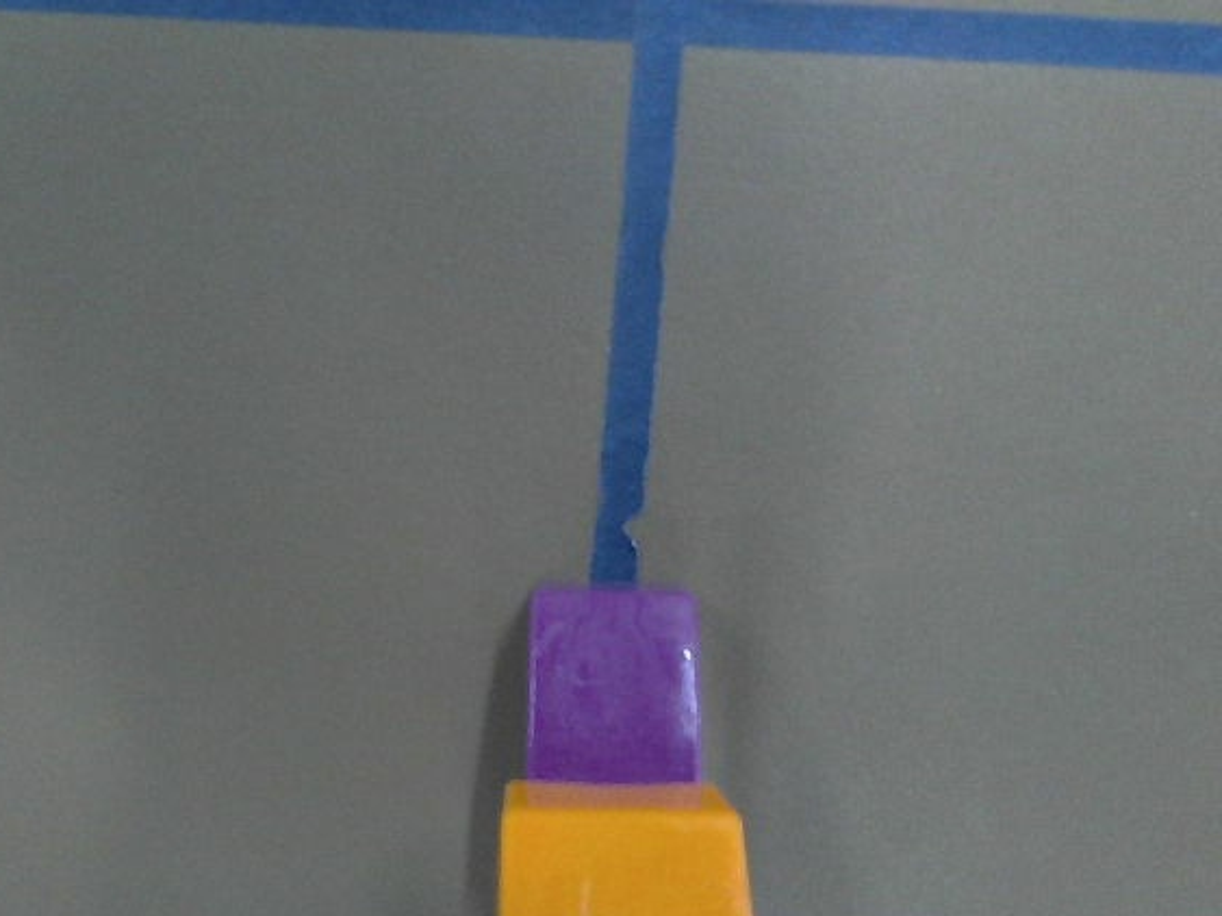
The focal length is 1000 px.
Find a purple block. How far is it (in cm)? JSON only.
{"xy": [611, 671], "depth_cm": 18.5}
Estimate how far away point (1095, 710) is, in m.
0.205
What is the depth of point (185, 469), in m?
0.213
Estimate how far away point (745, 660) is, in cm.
20.8
